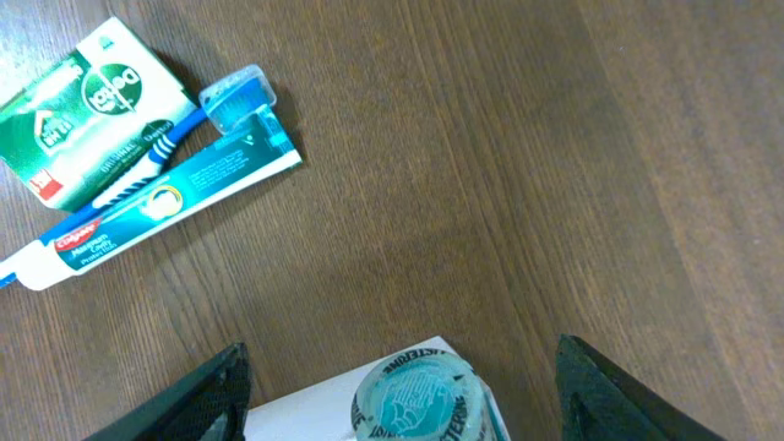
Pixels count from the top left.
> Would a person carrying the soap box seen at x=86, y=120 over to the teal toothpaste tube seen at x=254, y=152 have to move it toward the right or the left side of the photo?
right
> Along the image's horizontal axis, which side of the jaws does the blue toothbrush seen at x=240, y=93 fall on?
left
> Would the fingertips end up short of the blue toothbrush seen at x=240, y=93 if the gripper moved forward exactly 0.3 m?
no
